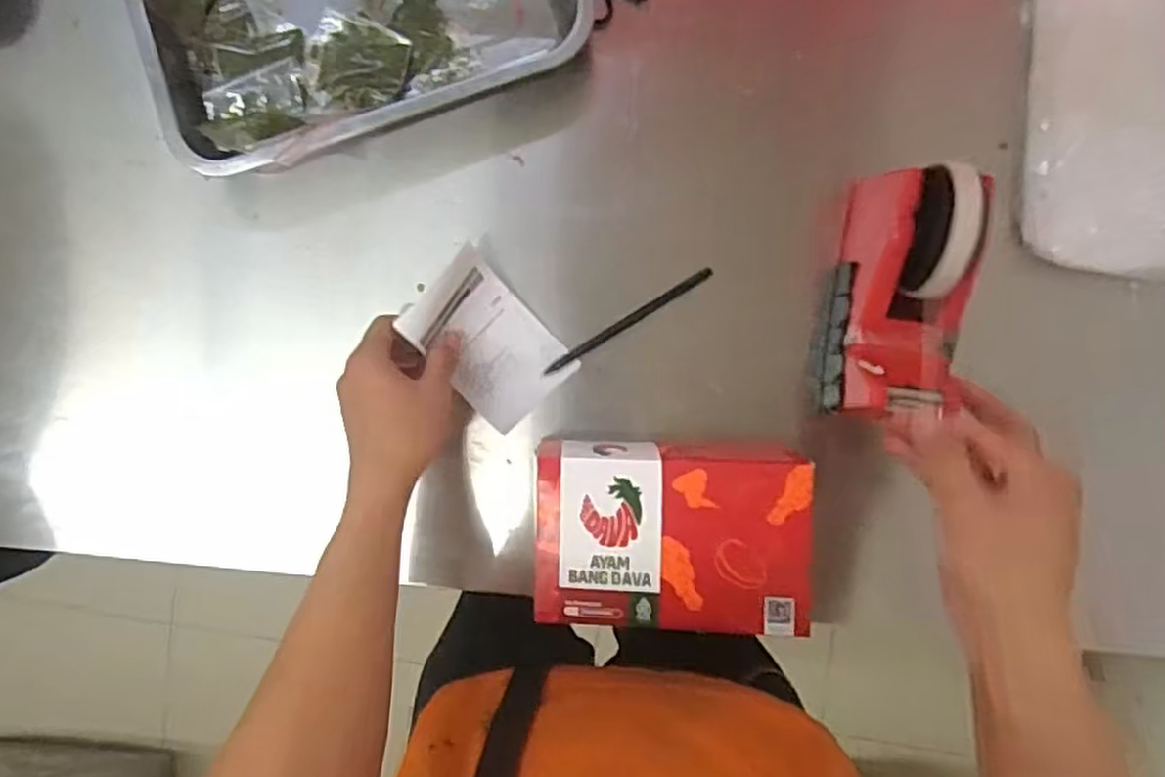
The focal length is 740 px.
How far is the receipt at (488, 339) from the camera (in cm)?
52.7
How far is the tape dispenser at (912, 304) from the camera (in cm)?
46.5
